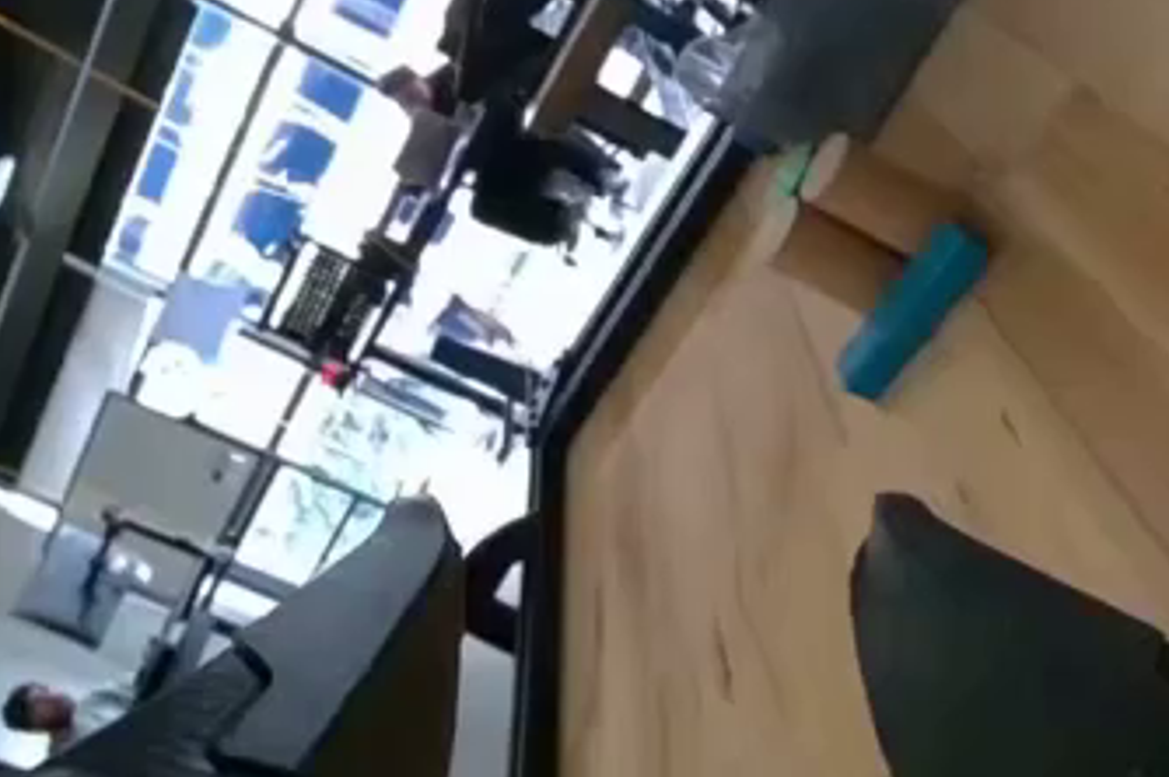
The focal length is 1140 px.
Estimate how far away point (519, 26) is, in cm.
57.5
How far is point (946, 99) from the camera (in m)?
0.459
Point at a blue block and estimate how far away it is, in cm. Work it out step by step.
Pixel: (939, 278)
Opposite edges: (849, 386), (974, 236)
Size in pixels = √((974 - 849)² + (386 - 236)²) = 195 px
Actual size ≈ 7.1 cm
Distance = focal length × actual size / size in pixels = 1140 × 7.1 / 195 = 41.5 cm
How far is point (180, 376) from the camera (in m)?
4.164
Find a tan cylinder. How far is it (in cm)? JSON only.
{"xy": [876, 197], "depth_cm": 44.0}
